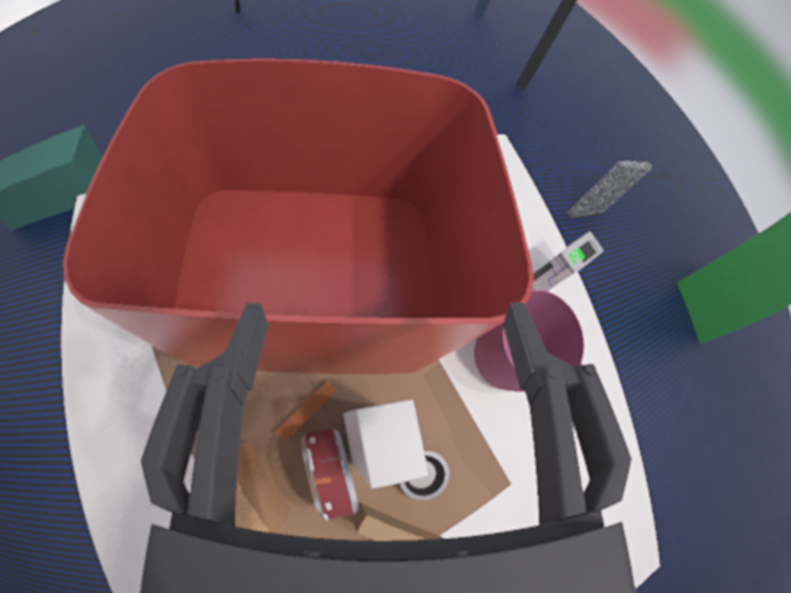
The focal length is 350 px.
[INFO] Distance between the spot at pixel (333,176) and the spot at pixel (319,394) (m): 0.256 m
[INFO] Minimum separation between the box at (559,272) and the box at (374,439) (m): 0.249 m
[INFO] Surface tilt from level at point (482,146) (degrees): 90°
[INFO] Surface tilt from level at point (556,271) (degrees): 90°
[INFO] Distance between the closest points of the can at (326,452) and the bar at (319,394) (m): 0.016 m
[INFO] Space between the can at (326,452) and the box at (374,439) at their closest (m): 0.009 m
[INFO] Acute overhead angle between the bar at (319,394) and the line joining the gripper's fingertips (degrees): 47°
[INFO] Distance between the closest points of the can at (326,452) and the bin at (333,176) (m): 0.058 m
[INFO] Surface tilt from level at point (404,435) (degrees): 0°
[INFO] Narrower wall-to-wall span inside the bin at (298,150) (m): 0.227 m
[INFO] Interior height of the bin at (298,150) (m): 0.200 m
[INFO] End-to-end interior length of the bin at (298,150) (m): 0.305 m
